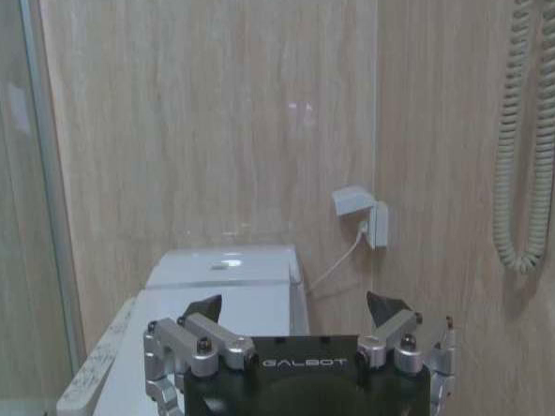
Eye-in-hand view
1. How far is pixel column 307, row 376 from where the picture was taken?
135 millimeters
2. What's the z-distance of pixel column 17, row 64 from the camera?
949 millimeters
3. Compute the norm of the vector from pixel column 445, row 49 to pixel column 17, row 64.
1192 millimeters
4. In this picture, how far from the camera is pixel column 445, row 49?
570 millimeters
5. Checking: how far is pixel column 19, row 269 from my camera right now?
948 millimeters
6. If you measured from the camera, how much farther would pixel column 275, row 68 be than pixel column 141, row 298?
232 millimeters
